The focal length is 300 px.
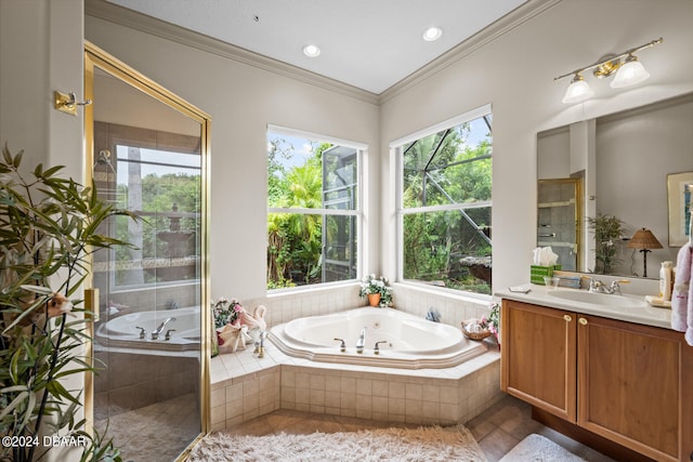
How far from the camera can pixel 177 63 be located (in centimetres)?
242

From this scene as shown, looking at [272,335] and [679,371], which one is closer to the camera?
[679,371]

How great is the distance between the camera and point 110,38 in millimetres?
2156

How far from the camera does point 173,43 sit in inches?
94.4

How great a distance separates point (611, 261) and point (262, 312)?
2.60 m

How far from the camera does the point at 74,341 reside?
114 centimetres

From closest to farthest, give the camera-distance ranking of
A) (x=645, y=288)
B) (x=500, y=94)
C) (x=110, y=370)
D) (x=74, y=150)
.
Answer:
(x=74, y=150)
(x=110, y=370)
(x=645, y=288)
(x=500, y=94)

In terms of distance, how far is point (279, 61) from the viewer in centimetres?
282

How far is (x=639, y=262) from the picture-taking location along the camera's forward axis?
1.73m

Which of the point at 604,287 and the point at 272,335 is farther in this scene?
the point at 272,335

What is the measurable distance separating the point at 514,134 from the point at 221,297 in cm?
277

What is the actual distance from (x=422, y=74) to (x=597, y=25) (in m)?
1.39

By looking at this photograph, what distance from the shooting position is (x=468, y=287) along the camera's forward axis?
2812mm

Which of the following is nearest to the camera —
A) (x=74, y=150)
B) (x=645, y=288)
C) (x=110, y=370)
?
(x=74, y=150)

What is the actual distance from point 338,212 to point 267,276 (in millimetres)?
1041

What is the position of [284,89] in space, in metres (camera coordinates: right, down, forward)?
(-0.61, -1.40, 2.92)

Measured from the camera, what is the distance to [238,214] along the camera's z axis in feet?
8.82

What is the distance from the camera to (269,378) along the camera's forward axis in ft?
6.84

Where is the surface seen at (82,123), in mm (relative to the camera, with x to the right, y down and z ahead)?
(-996, -405, 1117)

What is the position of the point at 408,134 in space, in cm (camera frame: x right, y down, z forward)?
(67, -104, 319)

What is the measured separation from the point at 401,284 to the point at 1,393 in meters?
3.05

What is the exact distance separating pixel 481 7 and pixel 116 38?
2677 millimetres

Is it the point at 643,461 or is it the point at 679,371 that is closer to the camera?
the point at 679,371
